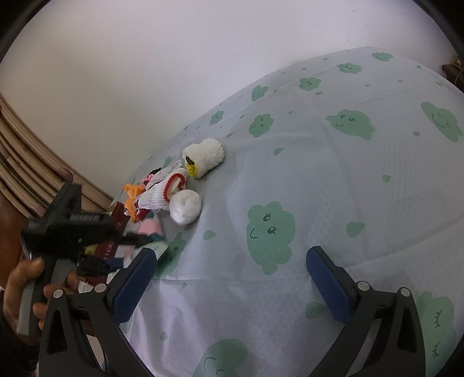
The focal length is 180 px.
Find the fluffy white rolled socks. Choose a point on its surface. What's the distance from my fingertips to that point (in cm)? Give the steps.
Where the fingertips would meet: pixel (233, 246), depth ≈ 12.9 cm
Fluffy white rolled socks: pixel (206, 158), depth ≈ 24.5 cm
Ahead = object depth − fingertip depth = 24.5 − 12.9 = 11.6 cm
Right of the fingertips ≈ -3.7 cm
Down from the fingertips ≈ -9.2 cm
Distance = √(ahead² + right² + down²) = √(11.6² + (-3.7)² + (-9.2)²) = 15.3 cm
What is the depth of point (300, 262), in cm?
11.1
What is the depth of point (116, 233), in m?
0.185
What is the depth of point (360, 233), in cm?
9.3
